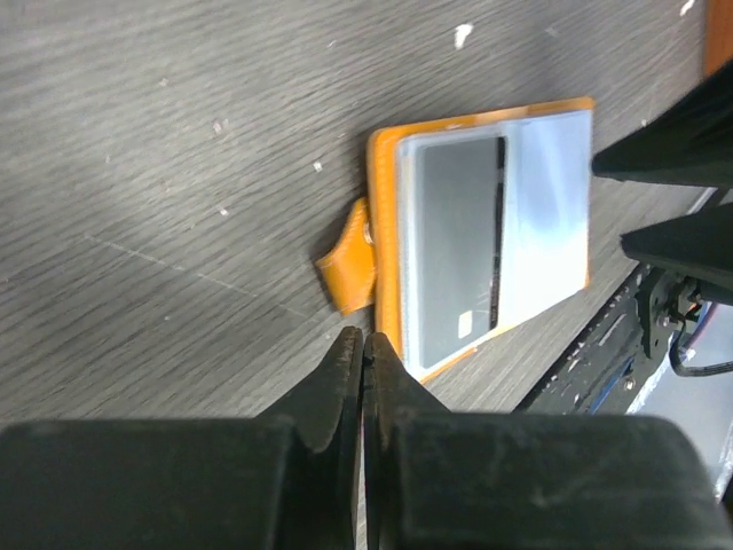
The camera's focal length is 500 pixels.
Is the distance from the camera to the spot at pixel column 511, row 189 greater than the distance to the spot at pixel column 41, row 166?
(A) No
(B) Yes
(B) Yes
Q: distance between the spot at pixel column 41, row 166 and the spot at pixel column 121, row 207?
1.9 centimetres
I want the depth gap: how far behind the spot at pixel column 228, row 209 is the spot at pixel column 355, row 185?
(A) 0.3 centimetres
(B) 2.8 centimetres
(C) 1.4 centimetres
(D) 0.7 centimetres
(B) 2.8 centimetres
Which one is less deep in the scene, the spot at pixel column 591, row 38 or the spot at pixel column 121, row 207?
(A) the spot at pixel column 591, row 38
(B) the spot at pixel column 121, row 207
(B) the spot at pixel column 121, row 207
From this vantage point, how far off is the spot at pixel column 139, row 115?
(A) 7.0 centimetres
(B) 11.9 centimetres
(C) 4.2 centimetres
(D) 2.5 centimetres
(B) 11.9 centimetres
Please give distance of the spot at pixel column 591, row 38 from the spot at pixel column 139, row 115.
(A) 44.1 centimetres
(B) 22.7 centimetres
(B) 22.7 centimetres
How far is the spot at pixel column 355, row 185 to the spot at pixel column 511, row 189?
(A) 7.8 centimetres
(B) 11.2 centimetres
(A) 7.8 centimetres
